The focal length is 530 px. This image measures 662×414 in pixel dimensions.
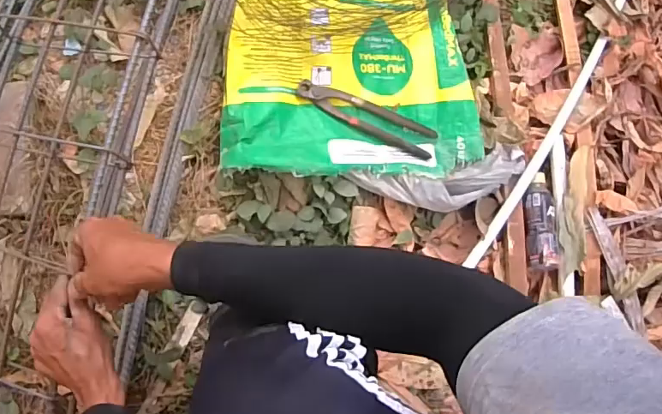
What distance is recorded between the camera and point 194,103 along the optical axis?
0.738 metres

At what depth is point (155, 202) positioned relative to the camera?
2.345 ft

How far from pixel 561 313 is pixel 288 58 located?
0.548 meters

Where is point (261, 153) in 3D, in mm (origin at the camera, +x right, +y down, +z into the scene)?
(-92, -72, 695)

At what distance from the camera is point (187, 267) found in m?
0.410

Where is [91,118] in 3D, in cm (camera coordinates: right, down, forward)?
(-34.1, -11.9, 68.6)

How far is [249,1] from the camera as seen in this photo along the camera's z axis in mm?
679

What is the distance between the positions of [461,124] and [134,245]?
52.5 cm

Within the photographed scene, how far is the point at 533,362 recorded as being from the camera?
28.1cm

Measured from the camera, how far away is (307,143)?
71.0 cm

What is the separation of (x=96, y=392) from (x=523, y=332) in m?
0.392

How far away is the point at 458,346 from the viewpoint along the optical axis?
0.378m

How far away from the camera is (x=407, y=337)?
39.0 centimetres

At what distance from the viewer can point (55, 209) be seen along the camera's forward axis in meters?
0.682

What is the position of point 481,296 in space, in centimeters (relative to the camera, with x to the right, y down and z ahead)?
(11.4, 6.9, 38.6)
